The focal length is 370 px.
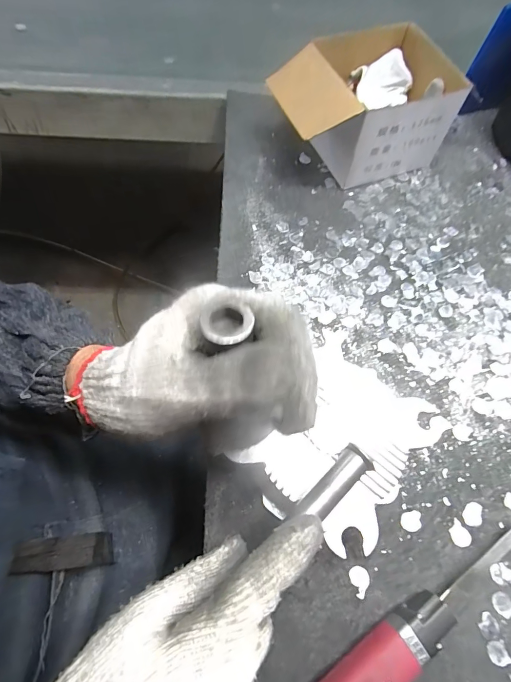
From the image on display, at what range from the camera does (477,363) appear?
36.7cm

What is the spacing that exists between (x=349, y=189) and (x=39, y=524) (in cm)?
47.3

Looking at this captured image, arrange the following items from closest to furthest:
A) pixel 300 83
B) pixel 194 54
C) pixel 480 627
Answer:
pixel 480 627
pixel 300 83
pixel 194 54

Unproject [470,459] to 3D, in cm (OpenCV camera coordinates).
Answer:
(19.0, 10.5, 32.7)

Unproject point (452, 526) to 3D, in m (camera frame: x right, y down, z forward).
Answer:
(0.161, 0.152, 0.303)

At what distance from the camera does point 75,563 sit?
284 mm

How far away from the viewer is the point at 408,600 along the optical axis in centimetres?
27.9

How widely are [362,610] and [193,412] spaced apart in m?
0.231

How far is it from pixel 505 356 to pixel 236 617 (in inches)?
13.47

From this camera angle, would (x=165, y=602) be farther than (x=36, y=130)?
No

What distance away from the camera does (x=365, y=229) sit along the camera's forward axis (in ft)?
1.445

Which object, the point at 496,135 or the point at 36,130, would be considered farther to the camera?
the point at 36,130

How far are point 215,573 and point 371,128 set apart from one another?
1.409 feet

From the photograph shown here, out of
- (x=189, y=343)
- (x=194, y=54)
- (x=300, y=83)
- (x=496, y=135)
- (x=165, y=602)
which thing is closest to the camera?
(x=189, y=343)

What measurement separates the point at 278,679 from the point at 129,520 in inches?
7.40

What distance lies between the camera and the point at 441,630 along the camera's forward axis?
0.826 ft

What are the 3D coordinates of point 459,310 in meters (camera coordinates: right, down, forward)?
(0.217, -0.032, 0.394)

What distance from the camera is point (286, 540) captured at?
0.723 ft

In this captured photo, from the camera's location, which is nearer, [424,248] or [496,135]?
[424,248]

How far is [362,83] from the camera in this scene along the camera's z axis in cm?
47.6

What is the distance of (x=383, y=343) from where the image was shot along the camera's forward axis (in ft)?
1.226

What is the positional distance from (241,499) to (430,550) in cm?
15.6

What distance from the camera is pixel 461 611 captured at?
0.277 metres
